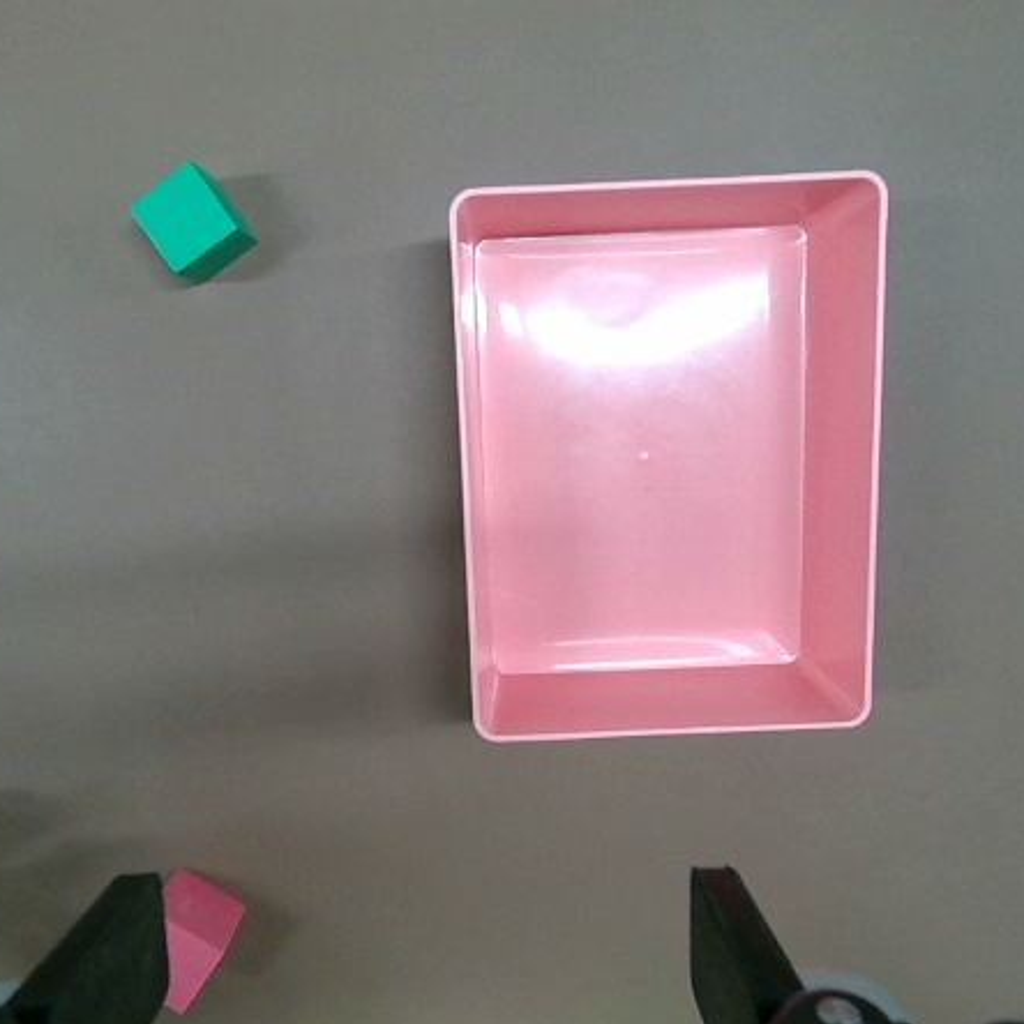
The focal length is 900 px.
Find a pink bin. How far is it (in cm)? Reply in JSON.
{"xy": [669, 340], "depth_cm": 59.3}
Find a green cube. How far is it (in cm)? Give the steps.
Pixel: (187, 217)
Opposite edges: (157, 250), (226, 199)
Apparent span = √((226 − 157)² + (250 − 199)²) = 86 px
Physical span ≈ 5.2 cm
Distance from the camera = focal length × physical span ÷ apparent span = 900 × 5.2 ÷ 86 = 54.4 cm
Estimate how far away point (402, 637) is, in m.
0.635
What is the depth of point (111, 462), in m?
0.615
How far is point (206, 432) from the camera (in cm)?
61.0
